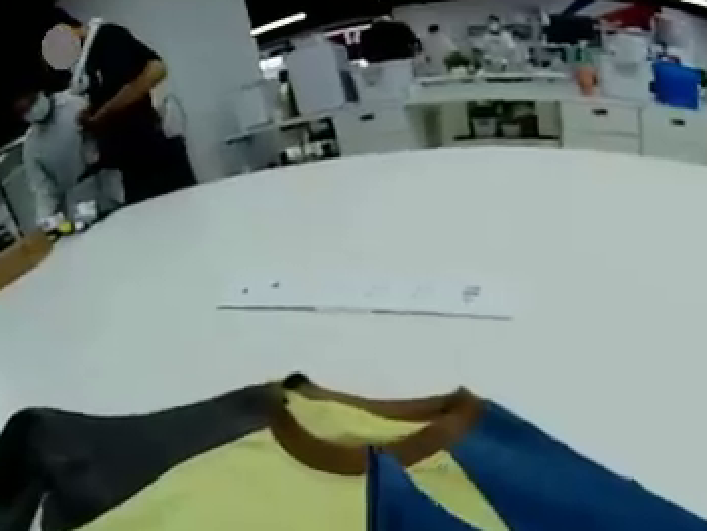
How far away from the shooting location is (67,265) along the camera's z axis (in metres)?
0.87

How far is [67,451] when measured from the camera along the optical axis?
0.826 ft

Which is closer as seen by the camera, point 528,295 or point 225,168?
point 528,295

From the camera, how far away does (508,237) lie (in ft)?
1.45

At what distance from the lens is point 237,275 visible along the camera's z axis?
496 mm

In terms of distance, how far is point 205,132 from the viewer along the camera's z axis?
2569 millimetres

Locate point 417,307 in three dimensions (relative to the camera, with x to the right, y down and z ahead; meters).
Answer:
(0.053, 0.035, 0.351)

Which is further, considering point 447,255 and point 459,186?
point 459,186

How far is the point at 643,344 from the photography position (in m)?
0.26

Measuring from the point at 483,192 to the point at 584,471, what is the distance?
45.8 cm

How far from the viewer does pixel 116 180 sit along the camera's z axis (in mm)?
1318

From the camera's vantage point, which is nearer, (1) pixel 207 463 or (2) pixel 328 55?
(1) pixel 207 463

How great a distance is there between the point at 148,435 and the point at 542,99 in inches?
83.06

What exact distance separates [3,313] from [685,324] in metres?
1.17

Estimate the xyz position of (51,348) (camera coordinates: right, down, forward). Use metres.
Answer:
(-0.418, 0.086, 0.480)

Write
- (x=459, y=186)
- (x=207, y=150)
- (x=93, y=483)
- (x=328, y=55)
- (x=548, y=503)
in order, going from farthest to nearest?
(x=207, y=150) → (x=328, y=55) → (x=459, y=186) → (x=93, y=483) → (x=548, y=503)

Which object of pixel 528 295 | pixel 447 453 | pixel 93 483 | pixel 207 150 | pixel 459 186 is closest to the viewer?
pixel 447 453

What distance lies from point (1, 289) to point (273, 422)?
1.27m

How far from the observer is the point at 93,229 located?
46.22 inches

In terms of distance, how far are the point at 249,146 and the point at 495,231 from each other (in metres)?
2.66

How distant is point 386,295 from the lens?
14.92 inches

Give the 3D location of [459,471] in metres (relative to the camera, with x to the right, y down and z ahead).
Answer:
(0.054, 0.102, 0.192)

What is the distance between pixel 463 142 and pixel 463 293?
13.718 feet
